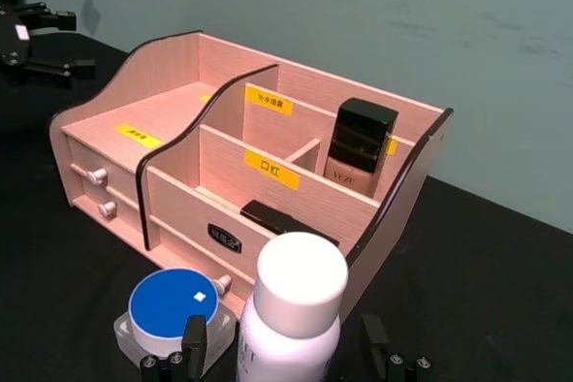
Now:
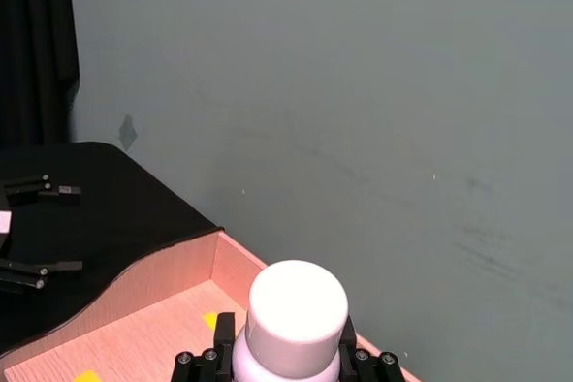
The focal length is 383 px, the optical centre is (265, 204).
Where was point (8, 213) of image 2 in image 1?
[23, 27]
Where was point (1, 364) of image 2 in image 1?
[58, 121]
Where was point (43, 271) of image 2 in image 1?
[66, 66]
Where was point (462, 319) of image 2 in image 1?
[401, 88]
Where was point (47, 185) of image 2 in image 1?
[46, 10]
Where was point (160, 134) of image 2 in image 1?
[124, 6]
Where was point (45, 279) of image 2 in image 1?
[69, 72]
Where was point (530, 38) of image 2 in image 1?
out of view
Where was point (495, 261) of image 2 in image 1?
[419, 27]
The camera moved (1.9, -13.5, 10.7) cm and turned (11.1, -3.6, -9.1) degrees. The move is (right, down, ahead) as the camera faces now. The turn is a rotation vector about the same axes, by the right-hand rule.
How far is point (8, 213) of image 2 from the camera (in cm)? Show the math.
In image 1: (23, 27)
Lens distortion: small
With the camera's turn undone = (23, 27) rotated by (-11.1, 3.6, 9.1) degrees = (93, 85)
Disparity in y = 85 - 213 = -128 px
Pixels from centre = 85 - 204 = -119 px
Depth = (focal length × move down - pixels from centre × move ahead) / disparity = (383 × (-13.5) - (-119) × 10.7) / (-128) = (-5170.5 - (-1273.3)) / (-128) = -3897.2 / (-128) = 30.4 cm
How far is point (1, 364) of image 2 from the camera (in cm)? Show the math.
In image 1: (58, 121)
Lens distortion: small
With the camera's turn undone = (58, 121) rotated by (-11.1, 3.6, 9.1) degrees = (103, 170)
Disparity in y = 170 - 364 = -194 px
Pixels from centre = 170 - 204 = -34 px
Depth = (focal length × move down - pixels from centre × move ahead) / disparity = (383 × (-13.5) - (-34) × 10.7) / (-194) = (-5170.5 - (-363.8)) / (-194) = -4806.7 / (-194) = 24.8 cm
